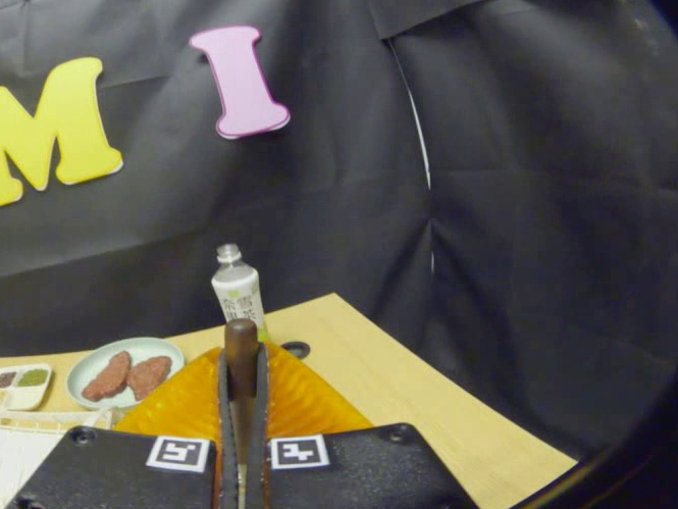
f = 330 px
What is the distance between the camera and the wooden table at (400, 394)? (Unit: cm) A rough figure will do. 37 cm
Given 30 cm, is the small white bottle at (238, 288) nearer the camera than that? Nope
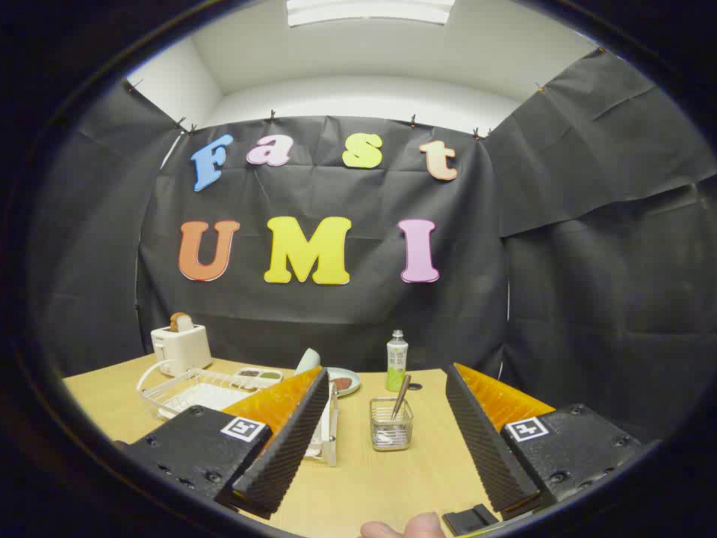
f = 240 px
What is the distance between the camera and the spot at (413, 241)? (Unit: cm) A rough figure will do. 101 cm
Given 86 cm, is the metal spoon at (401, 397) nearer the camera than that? Yep
